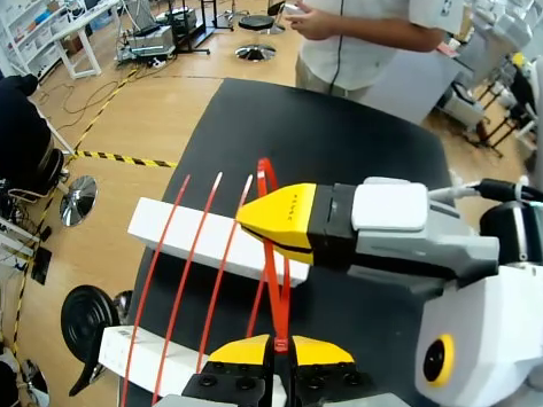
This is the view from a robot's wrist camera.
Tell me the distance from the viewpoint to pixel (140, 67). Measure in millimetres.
1946

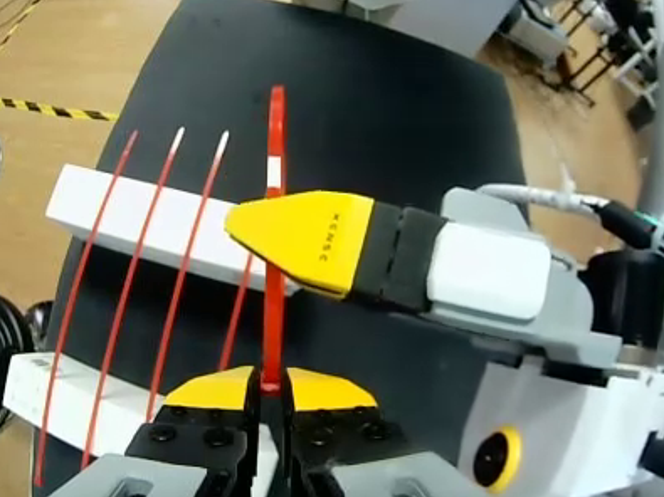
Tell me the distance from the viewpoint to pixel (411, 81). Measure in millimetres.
572

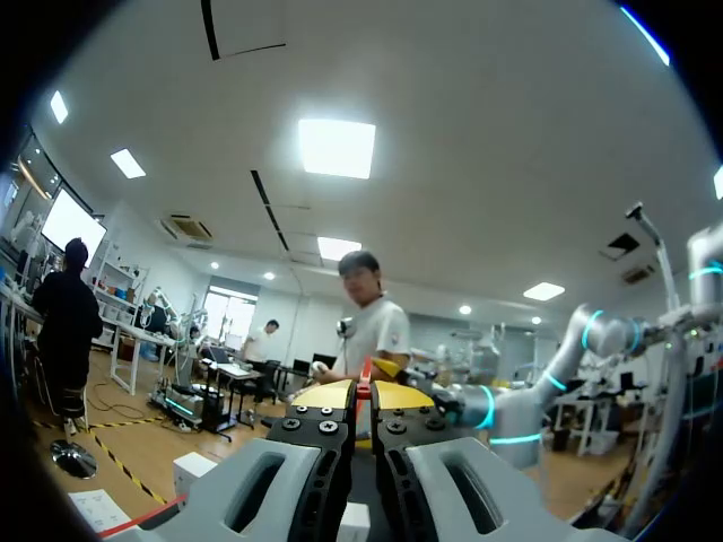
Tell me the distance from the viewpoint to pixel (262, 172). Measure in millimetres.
2048

